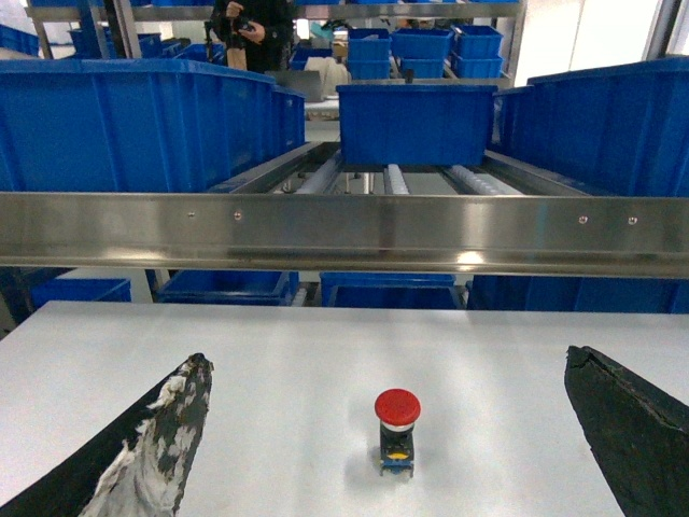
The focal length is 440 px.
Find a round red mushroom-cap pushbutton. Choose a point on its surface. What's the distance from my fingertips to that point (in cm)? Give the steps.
Where the fingertips would meet: at (393, 366), depth ≈ 10.0 cm
Round red mushroom-cap pushbutton: at (398, 406), depth ≈ 36.3 cm
Forward = object depth − fingertip depth = 36.3 − 10.0 = 26.3 cm
Right of the fingertips ≈ 2.7 cm
Down from the fingertips ≈ 9.3 cm
Straight-line distance = √(forward² + right² + down²) = √(26.3² + 2.7² + 9.3²) = 28.0 cm
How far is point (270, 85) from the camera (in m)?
0.859
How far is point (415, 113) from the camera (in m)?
0.920
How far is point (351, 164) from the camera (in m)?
0.977
